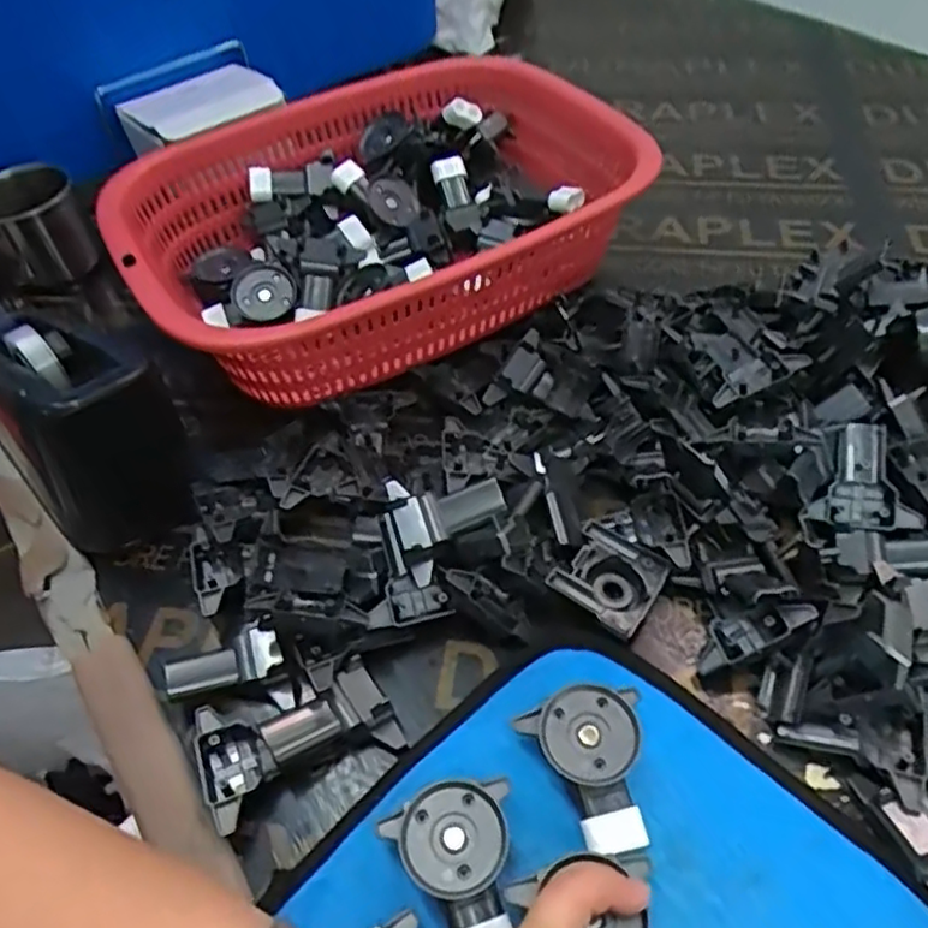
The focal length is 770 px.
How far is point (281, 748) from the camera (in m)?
0.34
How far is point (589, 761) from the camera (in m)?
0.32
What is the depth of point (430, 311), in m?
0.49
